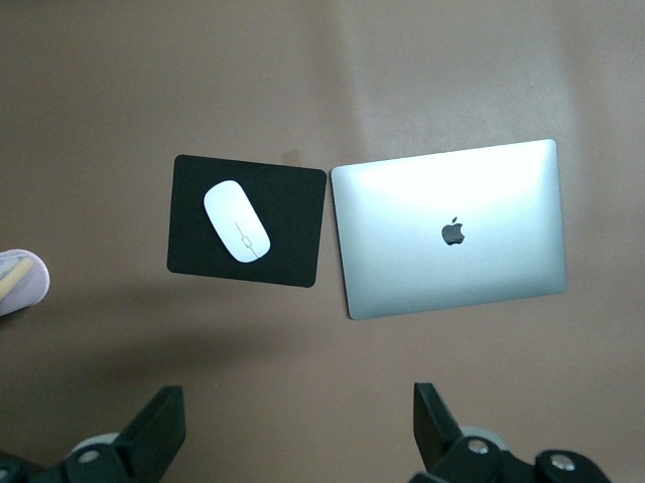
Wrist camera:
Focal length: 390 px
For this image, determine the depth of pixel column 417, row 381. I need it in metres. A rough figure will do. Depth: 0.55 m.
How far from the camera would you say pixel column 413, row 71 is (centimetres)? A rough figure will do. About 51 cm.
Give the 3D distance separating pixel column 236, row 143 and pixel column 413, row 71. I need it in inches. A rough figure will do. Around 10 in.
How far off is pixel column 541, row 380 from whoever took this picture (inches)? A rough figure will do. Around 22 in.
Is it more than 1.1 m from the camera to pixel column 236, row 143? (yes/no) no
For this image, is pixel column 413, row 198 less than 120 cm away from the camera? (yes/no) yes
